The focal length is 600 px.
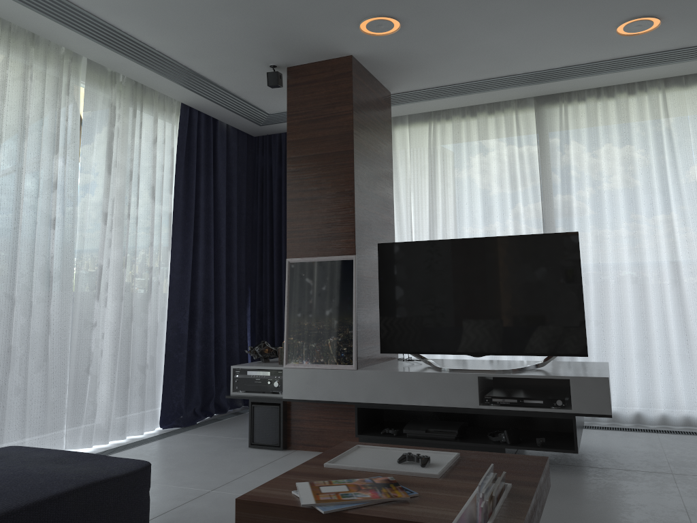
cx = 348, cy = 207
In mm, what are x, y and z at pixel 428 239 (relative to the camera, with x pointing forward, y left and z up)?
(5232, -696, -274)

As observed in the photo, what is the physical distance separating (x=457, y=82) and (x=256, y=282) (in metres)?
2.61

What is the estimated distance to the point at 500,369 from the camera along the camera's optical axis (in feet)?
11.2

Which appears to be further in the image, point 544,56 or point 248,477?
point 544,56

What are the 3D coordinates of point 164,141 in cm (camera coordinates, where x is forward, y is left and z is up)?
(473, 145, 52)

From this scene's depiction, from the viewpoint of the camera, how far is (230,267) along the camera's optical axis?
543 cm

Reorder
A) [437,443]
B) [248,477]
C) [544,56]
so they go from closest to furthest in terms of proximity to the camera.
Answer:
[248,477], [437,443], [544,56]

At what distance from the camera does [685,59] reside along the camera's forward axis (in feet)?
13.7

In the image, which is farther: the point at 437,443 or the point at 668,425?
the point at 668,425

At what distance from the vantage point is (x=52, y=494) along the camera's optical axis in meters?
1.95

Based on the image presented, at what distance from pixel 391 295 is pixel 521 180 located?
179 cm

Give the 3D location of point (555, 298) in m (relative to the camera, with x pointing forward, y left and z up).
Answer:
(3.46, -1.19, -0.52)

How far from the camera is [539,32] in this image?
3.74 metres

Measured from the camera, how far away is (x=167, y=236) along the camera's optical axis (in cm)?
470

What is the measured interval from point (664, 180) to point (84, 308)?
166 inches

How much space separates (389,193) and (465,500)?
9.82 feet

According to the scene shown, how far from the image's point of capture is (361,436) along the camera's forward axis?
358 centimetres

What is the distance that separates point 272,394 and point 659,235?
3.05 m

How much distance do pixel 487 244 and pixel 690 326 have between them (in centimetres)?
187

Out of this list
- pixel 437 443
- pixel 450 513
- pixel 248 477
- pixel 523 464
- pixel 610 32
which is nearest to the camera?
pixel 450 513

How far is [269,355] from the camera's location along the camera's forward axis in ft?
13.9

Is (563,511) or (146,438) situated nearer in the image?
(563,511)

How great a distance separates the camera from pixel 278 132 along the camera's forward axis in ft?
19.0
